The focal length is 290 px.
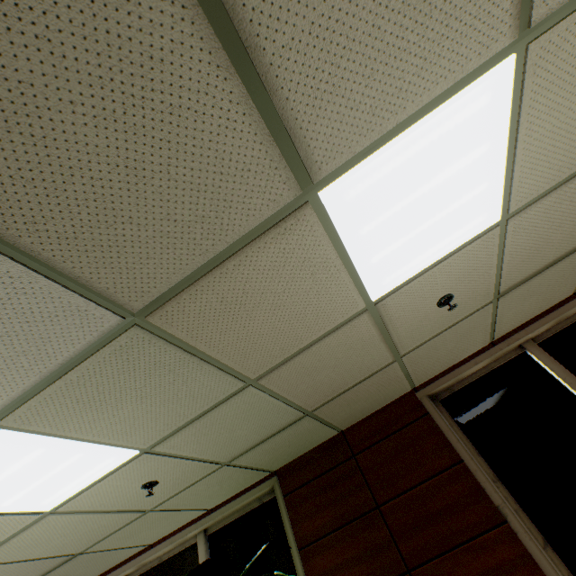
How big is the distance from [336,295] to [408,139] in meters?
0.89

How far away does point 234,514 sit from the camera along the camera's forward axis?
371 centimetres

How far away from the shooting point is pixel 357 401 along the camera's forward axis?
3033mm

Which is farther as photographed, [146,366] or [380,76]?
[146,366]

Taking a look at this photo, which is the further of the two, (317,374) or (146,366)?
(317,374)

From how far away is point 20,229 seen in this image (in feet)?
3.16

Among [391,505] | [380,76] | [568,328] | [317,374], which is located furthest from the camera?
[568,328]

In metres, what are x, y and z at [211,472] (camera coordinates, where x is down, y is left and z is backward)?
(1.88, 0.79, -2.94)

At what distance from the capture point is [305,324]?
1844 mm

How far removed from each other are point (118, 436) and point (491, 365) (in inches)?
147

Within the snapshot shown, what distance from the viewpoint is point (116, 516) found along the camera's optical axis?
2.81 metres

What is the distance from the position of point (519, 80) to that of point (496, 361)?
3.01m

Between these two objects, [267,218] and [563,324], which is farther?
[563,324]

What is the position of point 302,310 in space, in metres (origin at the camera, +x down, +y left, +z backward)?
(0.13, -0.09, -1.74)

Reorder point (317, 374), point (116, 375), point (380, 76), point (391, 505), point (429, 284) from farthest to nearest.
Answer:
point (391, 505)
point (317, 374)
point (429, 284)
point (116, 375)
point (380, 76)

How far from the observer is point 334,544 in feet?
9.70

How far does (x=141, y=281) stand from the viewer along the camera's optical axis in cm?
124

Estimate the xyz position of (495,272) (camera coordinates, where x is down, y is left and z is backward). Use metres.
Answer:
(-0.12, -1.62, -2.24)

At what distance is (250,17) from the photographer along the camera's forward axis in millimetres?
818

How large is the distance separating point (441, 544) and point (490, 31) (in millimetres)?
3667

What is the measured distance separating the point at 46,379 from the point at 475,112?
2.37 meters

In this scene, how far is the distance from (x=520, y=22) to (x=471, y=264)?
134 cm

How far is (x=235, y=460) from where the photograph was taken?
2.93 metres
